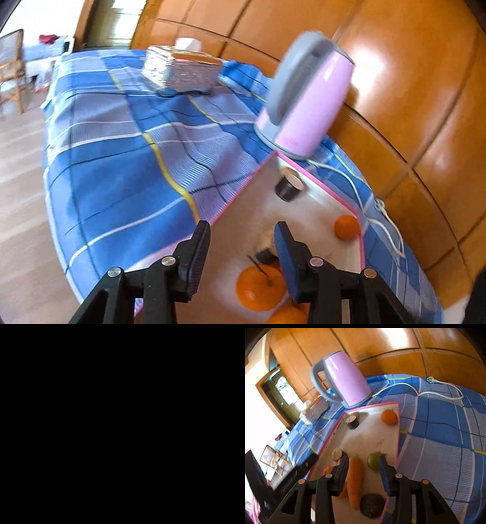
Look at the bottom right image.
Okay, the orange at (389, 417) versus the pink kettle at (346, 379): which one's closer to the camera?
orange
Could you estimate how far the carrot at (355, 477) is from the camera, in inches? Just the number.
5
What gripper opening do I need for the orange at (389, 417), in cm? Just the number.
4
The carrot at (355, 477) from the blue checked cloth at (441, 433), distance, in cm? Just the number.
19
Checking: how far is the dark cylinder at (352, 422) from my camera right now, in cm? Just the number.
26
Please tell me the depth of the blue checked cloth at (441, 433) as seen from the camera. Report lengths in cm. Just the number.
15
